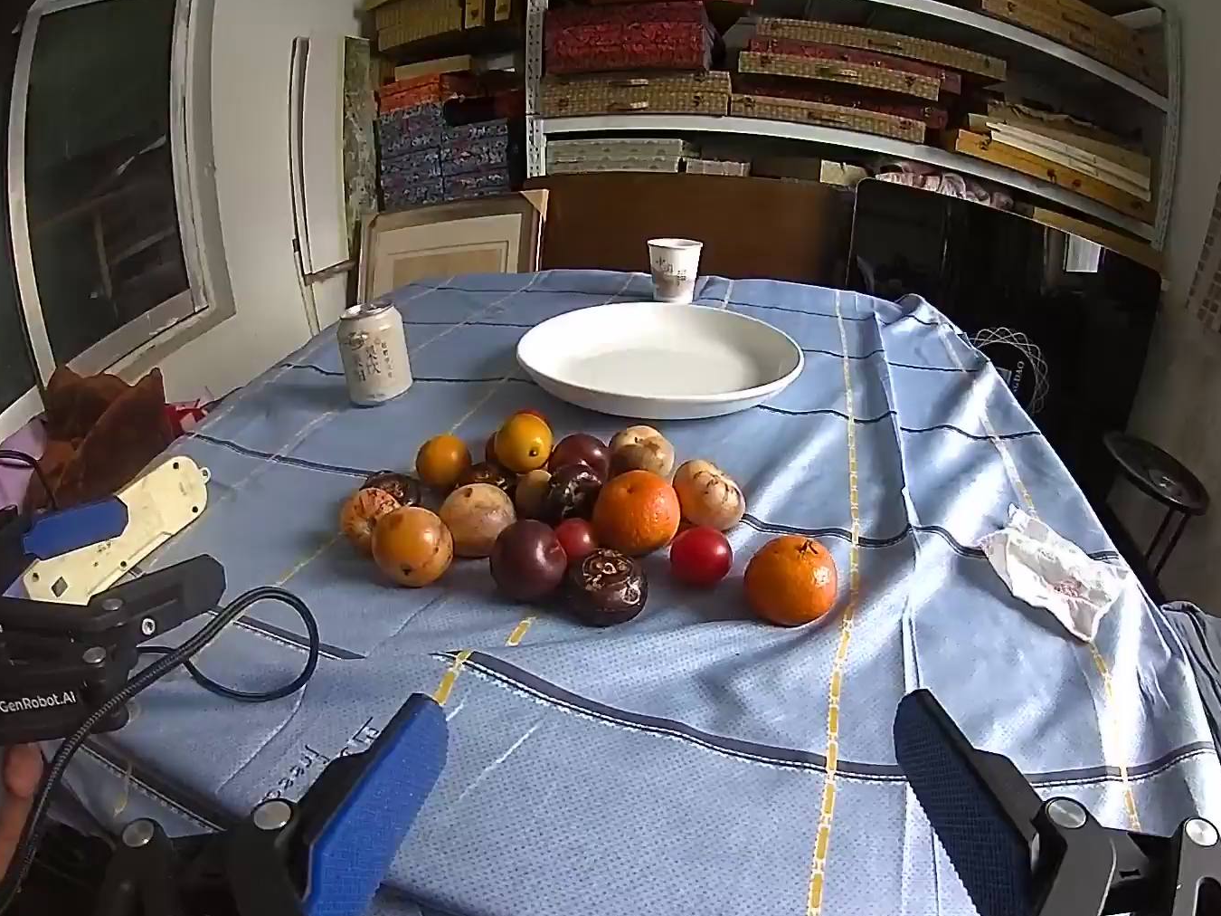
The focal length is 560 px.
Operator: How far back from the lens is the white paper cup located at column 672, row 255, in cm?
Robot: Roughly 65.7 cm from the viewpoint.
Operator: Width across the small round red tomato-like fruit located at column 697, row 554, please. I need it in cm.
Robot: Looks like 3.1 cm.
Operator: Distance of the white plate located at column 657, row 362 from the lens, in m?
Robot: Estimated at 0.517 m.
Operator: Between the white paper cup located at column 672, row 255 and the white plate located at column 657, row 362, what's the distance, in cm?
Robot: That's roughly 24.4 cm.
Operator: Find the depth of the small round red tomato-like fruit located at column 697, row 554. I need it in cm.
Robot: I'd estimate 28.4 cm.
